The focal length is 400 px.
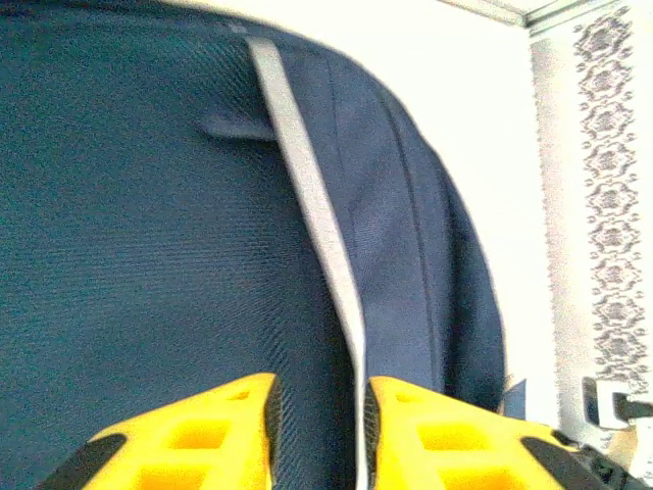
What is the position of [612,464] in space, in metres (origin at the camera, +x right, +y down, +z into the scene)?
(0.224, 0.165, 0.304)

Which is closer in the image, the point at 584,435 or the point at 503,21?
the point at 503,21

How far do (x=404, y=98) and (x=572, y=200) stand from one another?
40.8cm

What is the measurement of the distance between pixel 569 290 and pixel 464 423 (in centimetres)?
73.5

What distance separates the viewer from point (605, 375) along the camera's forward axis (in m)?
0.662

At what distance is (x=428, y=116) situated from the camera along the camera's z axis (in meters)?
0.452

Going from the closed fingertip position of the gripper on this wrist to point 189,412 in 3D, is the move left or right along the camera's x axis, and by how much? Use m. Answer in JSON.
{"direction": "left", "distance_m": 0.024}

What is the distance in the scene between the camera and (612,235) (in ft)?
2.040

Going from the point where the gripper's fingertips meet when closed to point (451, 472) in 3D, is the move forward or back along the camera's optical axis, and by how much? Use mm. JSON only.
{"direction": "back", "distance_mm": 36}

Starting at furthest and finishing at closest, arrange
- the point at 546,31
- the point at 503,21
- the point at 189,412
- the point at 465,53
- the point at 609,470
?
the point at 546,31
the point at 503,21
the point at 465,53
the point at 609,470
the point at 189,412

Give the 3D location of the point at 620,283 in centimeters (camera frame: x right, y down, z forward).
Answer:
(47.3, 5.5, 62.4)

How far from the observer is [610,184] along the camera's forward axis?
24.15 inches

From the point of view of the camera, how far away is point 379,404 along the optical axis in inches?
3.08

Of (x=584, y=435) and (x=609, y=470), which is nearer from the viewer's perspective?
(x=609, y=470)

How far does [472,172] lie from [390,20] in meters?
0.207

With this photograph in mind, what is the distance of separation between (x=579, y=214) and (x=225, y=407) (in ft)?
2.411

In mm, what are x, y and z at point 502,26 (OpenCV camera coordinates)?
(255, -310, 554)

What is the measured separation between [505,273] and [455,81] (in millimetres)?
265

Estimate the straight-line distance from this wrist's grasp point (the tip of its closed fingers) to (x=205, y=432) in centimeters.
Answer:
3.0

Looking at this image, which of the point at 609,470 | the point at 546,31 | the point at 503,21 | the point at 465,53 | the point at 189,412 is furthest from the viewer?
the point at 546,31

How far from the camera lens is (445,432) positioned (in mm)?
72

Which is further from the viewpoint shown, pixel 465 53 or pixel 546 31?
pixel 546 31

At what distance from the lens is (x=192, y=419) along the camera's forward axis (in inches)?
2.81

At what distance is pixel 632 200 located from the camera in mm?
596

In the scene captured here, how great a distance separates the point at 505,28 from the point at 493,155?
189 millimetres

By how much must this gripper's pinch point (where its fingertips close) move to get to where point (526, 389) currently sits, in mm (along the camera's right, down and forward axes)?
(307, 175, 497)

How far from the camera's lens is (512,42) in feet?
1.878
